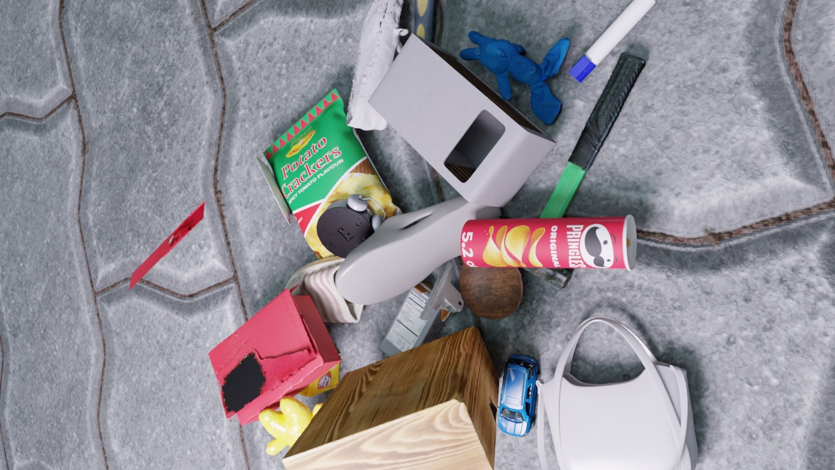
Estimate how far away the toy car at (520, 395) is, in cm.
87.1
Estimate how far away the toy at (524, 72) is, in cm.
84.3
